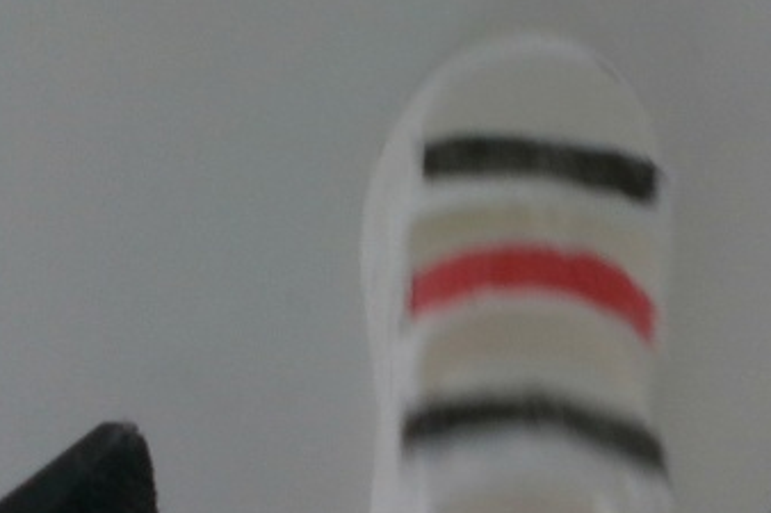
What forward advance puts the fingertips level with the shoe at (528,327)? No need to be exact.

5 cm from the fingertips.

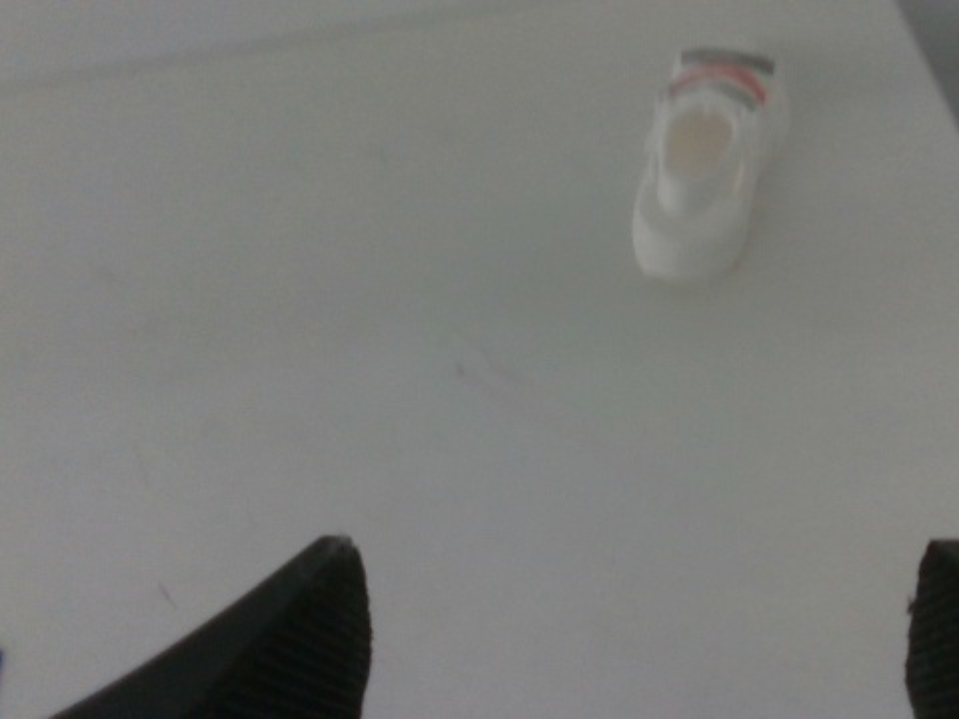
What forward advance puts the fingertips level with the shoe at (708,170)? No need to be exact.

27 cm from the fingertips.

